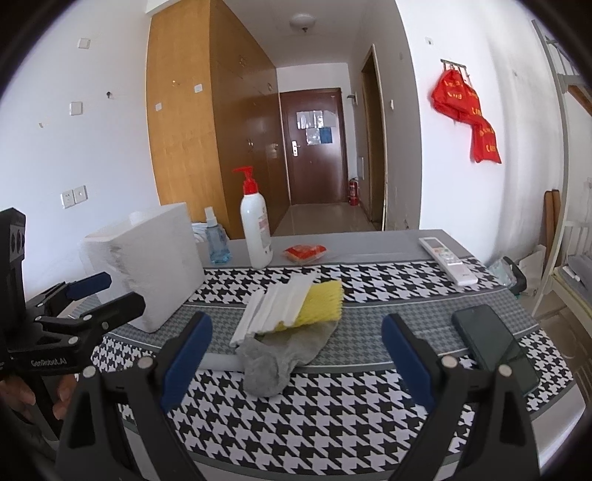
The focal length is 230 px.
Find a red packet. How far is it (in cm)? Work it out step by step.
Location: (305, 252)
Edge pixels: (283, 254), (323, 254)
Size in the image = 323 - 283 = 40 px
Real size ≈ 8.4 cm
Distance = focal length × real size / size in the image = 230 × 8.4 / 40 = 48.3 cm
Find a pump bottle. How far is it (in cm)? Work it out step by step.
Location: (256, 226)
Edge pixels: (246, 166), (262, 268)
Size in the image = √((262 - 246)² + (268 - 166)²) = 103 px
Real size ≈ 20.0 cm
Distance = focal length × real size / size in the image = 230 × 20.0 / 103 = 44.7 cm
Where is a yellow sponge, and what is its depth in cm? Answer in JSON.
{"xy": [321, 304], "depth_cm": 25.5}
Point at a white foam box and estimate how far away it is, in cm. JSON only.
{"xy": [144, 263], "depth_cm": 27.6}
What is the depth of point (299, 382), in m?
0.213
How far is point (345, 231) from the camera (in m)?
2.633
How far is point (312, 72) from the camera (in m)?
2.928
